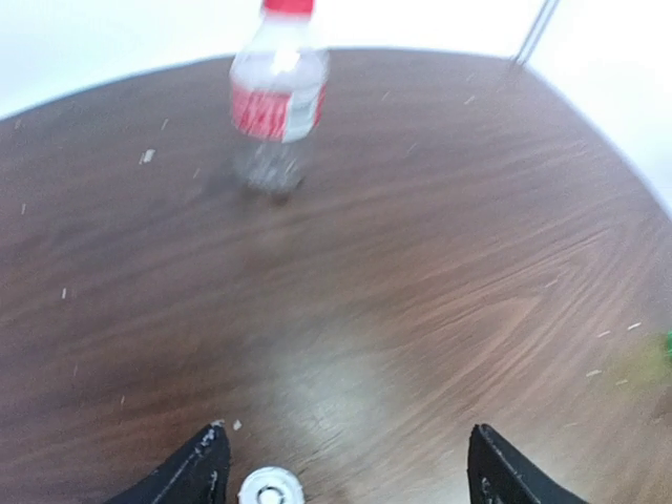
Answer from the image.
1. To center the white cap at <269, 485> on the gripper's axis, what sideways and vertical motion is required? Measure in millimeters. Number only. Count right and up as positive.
[-39, -76]
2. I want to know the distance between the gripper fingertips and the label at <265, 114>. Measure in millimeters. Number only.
184
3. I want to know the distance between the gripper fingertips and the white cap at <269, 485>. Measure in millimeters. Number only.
89
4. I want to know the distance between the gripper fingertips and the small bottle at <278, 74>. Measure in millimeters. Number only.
188
